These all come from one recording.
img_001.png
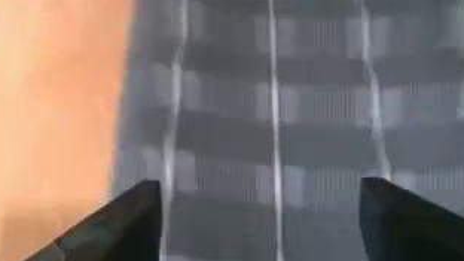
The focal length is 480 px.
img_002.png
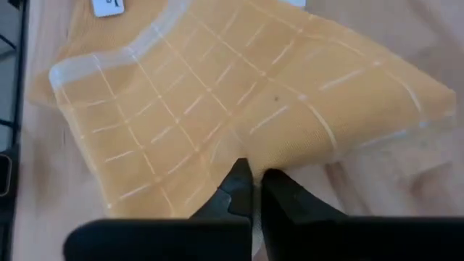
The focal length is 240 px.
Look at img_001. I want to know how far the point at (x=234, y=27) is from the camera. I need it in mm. 198 millimetres from the camera.
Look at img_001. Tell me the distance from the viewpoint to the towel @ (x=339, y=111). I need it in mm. Somewhere near 176 millimetres.
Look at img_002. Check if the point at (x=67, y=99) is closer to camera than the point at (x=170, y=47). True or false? True
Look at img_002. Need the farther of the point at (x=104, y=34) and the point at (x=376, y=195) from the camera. The point at (x=104, y=34) is the farther one.
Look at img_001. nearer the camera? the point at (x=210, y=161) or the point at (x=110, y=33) Should be the point at (x=210, y=161).
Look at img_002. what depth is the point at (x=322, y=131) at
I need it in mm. Depth: 96 millimetres.
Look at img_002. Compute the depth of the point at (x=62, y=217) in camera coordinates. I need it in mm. Roughly 206 millimetres from the viewpoint.
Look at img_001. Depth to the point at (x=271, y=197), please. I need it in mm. That's 161 millimetres.
